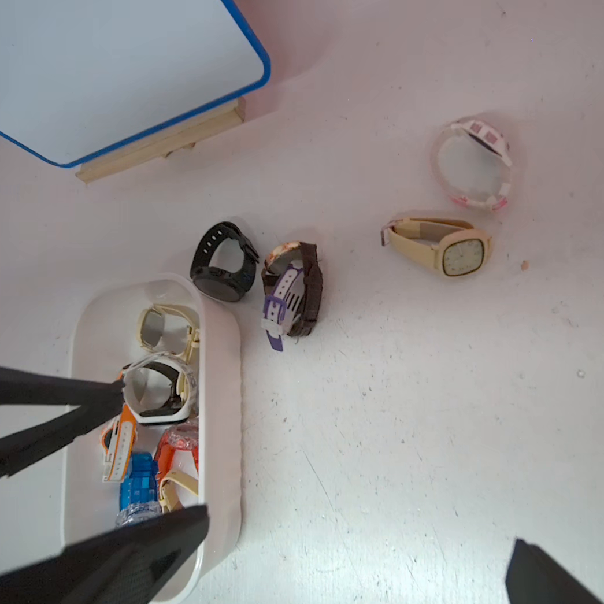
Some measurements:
**Question:** how far to strafe and how far to raise or lower to aim at the brown-strapped watch seen at x=300, y=251
Give it in m. Round it.
**Answer:** left by 0.03 metres; up by 0.01 metres

**Question:** Does the black watch seen at x=226, y=285 appear on the left or right relative to the tool tip?
**Answer:** left

**Question:** how far ahead along the gripper direction is the brown-strapped watch seen at x=300, y=251
Give it in m. Round it.
**Answer:** 0.25 metres

**Question:** The black watch seen at x=226, y=285: how far in front of the fingers, along the direction the hand points (m)? Round it.
**Answer:** 0.27 metres

